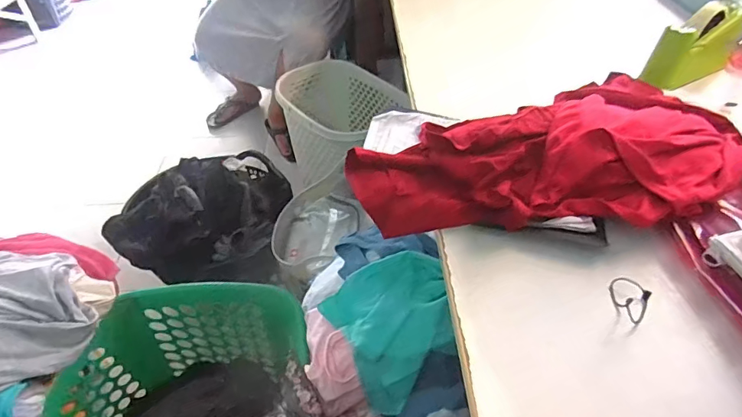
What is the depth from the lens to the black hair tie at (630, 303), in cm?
49.7
